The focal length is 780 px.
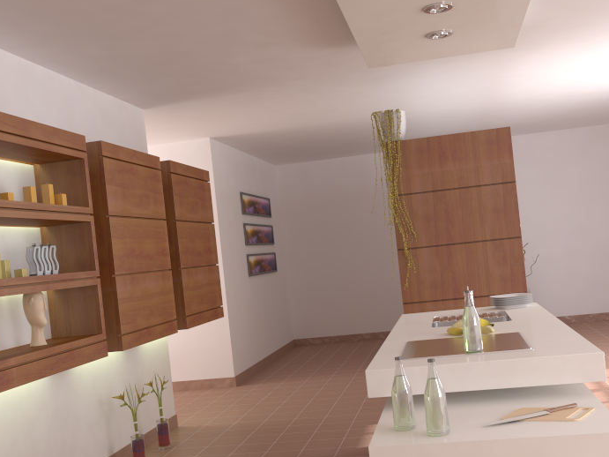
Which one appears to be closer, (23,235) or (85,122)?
(23,235)

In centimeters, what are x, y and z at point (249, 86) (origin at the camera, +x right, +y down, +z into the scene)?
(-40, -103, 573)

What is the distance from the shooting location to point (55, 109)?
4.75m

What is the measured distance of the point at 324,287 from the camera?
10.6m

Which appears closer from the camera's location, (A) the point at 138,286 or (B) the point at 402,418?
(B) the point at 402,418

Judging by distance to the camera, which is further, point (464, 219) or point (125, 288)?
point (464, 219)

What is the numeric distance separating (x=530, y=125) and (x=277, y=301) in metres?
3.79

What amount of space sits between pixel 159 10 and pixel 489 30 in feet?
5.89

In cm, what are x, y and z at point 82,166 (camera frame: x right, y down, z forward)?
(-119, -33, 423)

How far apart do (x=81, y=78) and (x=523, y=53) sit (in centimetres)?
304

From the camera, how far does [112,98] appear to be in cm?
561

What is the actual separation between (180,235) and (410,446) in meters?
3.56

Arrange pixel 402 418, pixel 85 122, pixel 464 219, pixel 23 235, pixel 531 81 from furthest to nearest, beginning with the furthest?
pixel 531 81 > pixel 464 219 > pixel 85 122 > pixel 23 235 > pixel 402 418

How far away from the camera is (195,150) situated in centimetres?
787

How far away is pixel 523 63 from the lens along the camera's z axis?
5.94 metres

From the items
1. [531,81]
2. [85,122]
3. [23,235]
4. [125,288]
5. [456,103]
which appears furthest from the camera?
[456,103]

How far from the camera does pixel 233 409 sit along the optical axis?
258 inches

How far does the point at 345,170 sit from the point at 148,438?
5825mm

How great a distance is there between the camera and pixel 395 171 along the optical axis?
227 inches

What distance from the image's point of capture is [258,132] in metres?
7.86

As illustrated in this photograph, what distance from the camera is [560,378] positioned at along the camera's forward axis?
266 cm

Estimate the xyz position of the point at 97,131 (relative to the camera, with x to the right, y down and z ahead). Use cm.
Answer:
(-139, -65, 530)

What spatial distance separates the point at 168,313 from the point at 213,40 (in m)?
1.82
